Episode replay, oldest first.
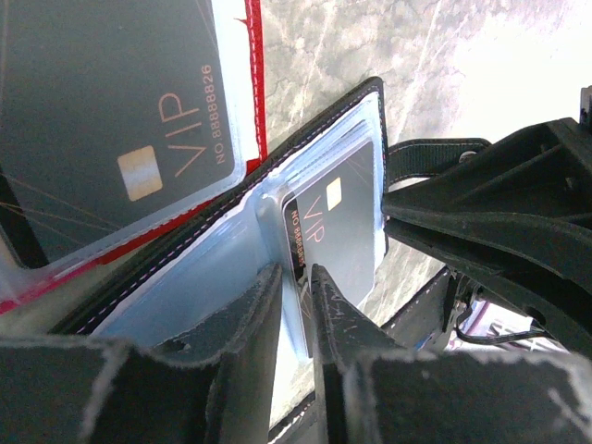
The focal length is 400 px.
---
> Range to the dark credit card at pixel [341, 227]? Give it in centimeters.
16.6
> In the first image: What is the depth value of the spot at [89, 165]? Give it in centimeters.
8.1
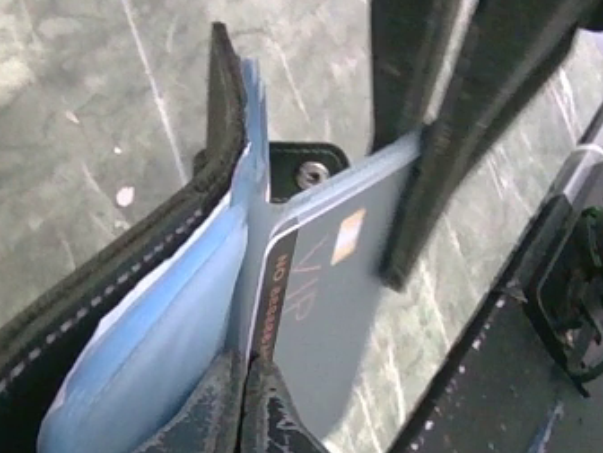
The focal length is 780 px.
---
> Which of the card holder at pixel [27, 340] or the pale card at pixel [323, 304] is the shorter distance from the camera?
card holder
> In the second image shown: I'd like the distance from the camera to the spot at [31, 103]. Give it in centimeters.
23.0
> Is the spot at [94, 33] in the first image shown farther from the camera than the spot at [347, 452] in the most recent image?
No
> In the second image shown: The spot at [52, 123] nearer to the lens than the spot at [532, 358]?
Yes
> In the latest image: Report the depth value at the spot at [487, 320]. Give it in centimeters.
38.1
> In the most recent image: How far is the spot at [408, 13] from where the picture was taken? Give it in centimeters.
15.2
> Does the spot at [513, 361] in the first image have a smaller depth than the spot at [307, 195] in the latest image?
Yes
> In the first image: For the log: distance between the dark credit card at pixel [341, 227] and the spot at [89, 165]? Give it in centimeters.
10.5
